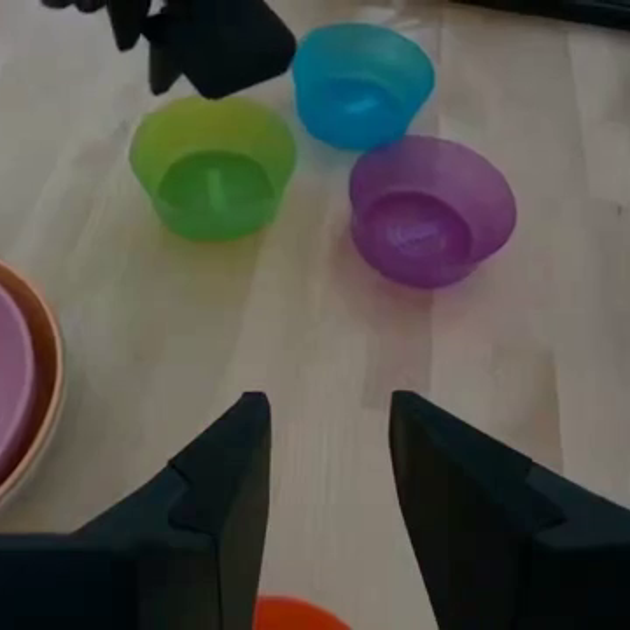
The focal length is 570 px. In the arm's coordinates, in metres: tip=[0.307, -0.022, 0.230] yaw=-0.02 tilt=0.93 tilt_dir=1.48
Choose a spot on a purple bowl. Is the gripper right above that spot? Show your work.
Purple bowl: at (433, 219)
Spot straight below the gripper: (267, 593)
Offset right in the picture ≈ 0.125 m
Offset up in the picture ≈ 0.265 m
Picture right, in the arm's axes = (cos(yaw), sin(yaw)) = (cos(-0.02), sin(-0.02)) = (1.000, -0.020)
Picture up, in the arm's axes = (-sin(yaw), cos(yaw)) = (0.020, 1.000)
Move = offset right * picture right + offset up * picture up = 0.125 * (1.000, -0.020) + 0.265 * (0.020, 1.000) = (0.130, 0.263) m
Goal = tip + move = (0.307, -0.022) + (0.130, 0.263) = (0.437, 0.241) m
Length of the move = sqrt(0.130^2 + 0.263^2) = 0.293 m
Lined up (within 0.02 m)? 0.293 >= 0.02, so no
